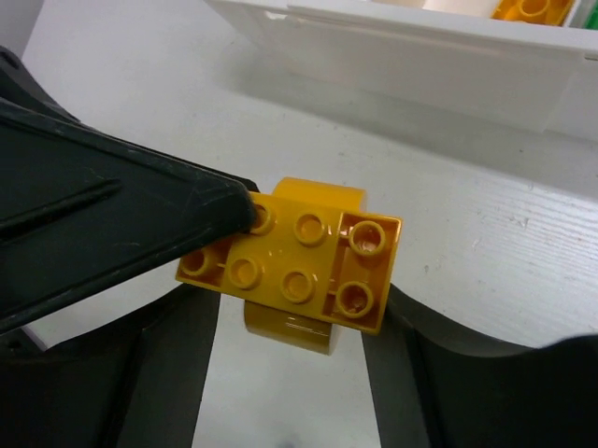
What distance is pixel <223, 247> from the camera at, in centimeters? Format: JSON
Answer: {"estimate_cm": 11.1}
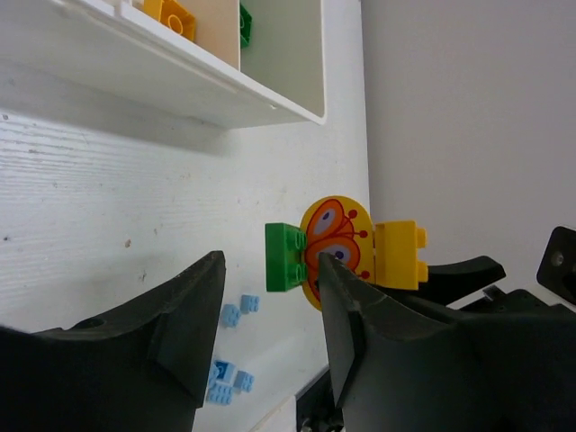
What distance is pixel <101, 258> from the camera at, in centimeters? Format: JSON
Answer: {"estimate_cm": 22.2}
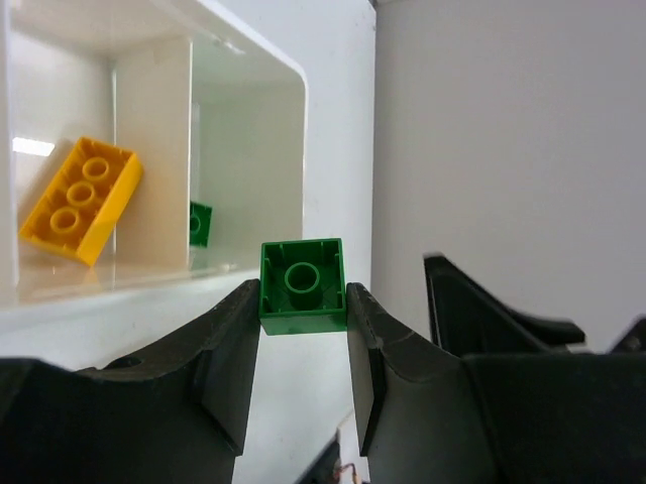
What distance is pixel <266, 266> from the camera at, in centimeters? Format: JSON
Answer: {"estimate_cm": 15.3}
